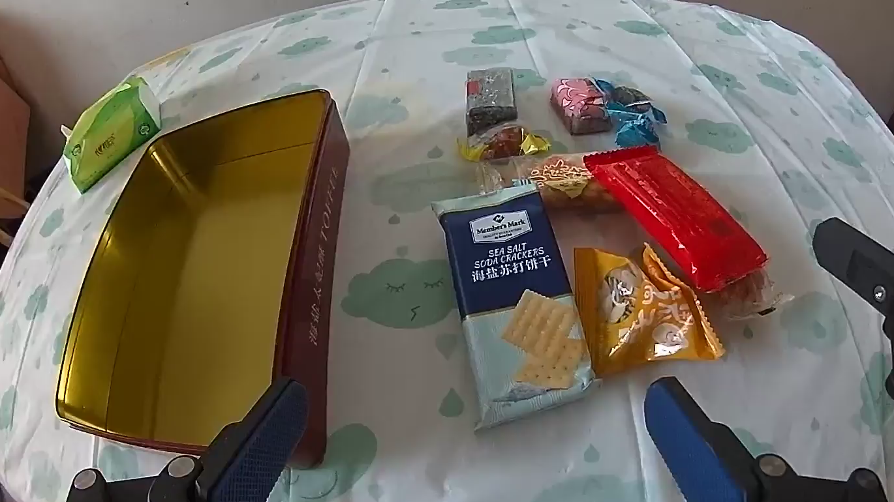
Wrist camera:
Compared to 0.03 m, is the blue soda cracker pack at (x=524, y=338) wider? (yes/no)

Yes

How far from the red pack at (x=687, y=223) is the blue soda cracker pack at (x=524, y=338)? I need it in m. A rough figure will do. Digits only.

0.10

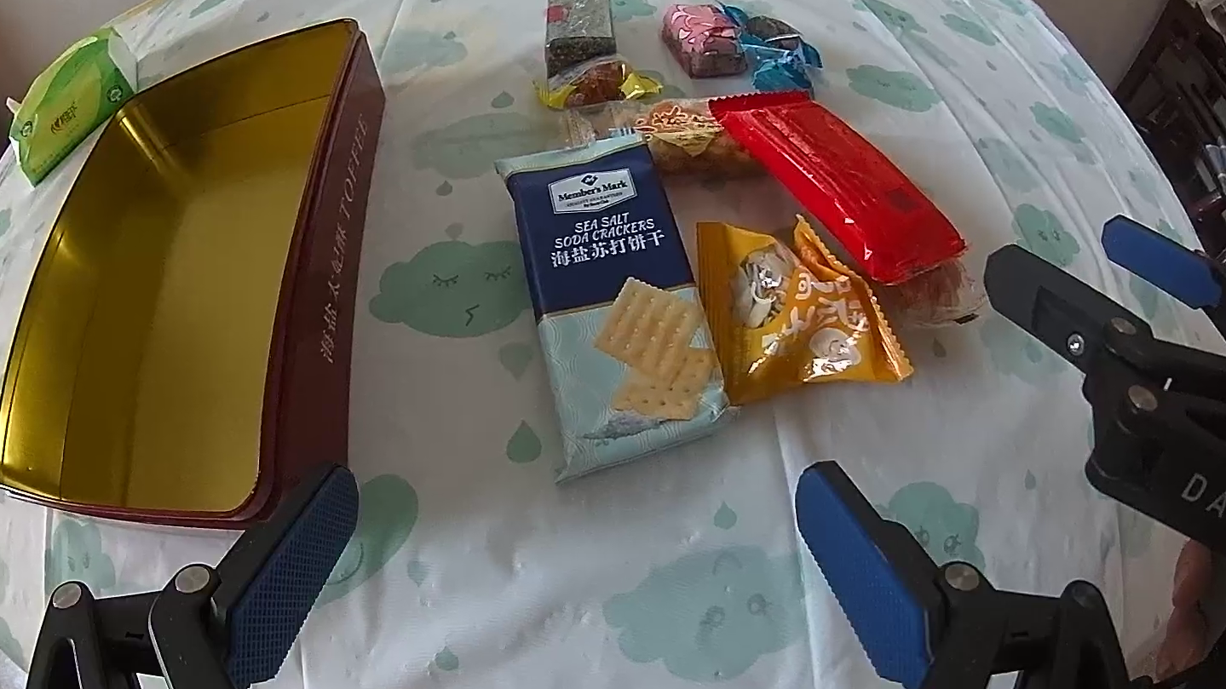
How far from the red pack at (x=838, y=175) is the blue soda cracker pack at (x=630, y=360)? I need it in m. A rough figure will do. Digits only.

0.11

